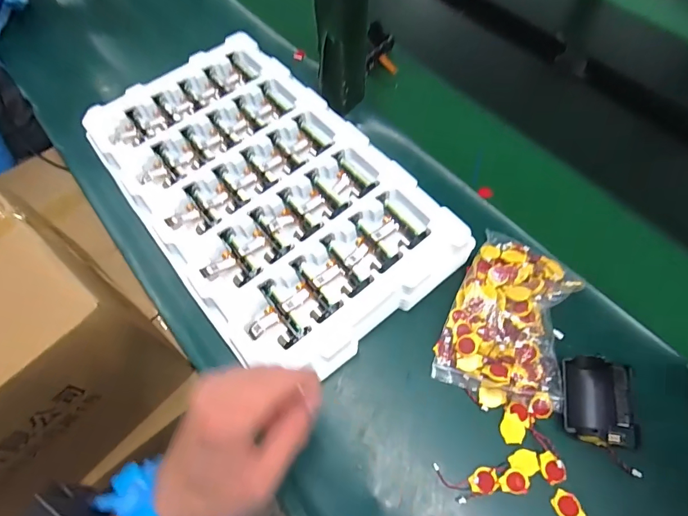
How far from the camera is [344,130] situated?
1.510ft

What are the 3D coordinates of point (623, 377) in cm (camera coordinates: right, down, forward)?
(24.9, 10.6, 35.7)

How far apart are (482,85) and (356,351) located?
0.607 meters

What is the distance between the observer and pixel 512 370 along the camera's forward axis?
36.5 centimetres

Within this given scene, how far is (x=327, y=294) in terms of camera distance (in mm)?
390

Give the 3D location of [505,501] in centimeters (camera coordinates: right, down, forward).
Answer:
(13.4, 20.3, 33.4)

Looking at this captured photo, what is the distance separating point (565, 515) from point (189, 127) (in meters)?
0.538

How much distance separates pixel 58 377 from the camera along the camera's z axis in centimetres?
38.0

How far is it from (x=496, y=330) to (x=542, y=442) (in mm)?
103

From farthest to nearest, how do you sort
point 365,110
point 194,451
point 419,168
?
point 365,110 → point 419,168 → point 194,451

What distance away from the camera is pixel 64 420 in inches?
16.63

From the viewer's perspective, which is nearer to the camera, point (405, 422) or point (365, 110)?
point (405, 422)

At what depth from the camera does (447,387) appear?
37.3cm

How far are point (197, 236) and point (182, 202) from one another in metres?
0.049

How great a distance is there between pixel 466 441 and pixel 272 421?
0.205 m

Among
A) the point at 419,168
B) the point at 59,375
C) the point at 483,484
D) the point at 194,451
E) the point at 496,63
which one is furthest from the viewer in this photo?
the point at 496,63

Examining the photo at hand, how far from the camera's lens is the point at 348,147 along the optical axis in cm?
45.2

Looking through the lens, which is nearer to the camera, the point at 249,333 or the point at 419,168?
the point at 249,333

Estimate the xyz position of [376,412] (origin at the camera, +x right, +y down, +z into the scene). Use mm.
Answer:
(30, 143, 371)

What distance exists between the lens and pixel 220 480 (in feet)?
0.723

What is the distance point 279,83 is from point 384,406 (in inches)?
15.66

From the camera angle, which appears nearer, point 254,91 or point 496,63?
point 254,91

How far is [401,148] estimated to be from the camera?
0.485 metres
